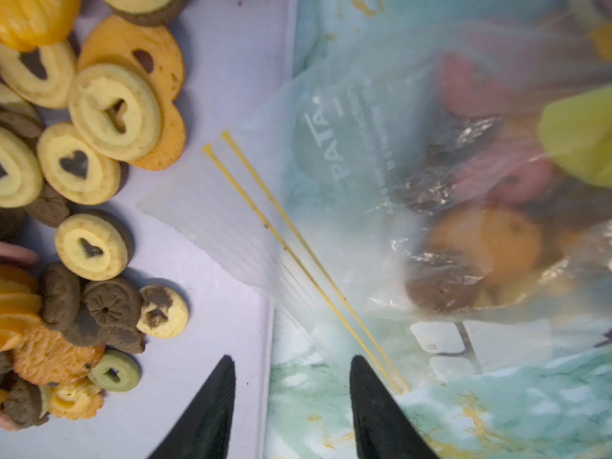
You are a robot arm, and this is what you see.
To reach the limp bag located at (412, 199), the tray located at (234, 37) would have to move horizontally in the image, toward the right.
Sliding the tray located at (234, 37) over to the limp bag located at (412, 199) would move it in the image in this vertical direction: down.
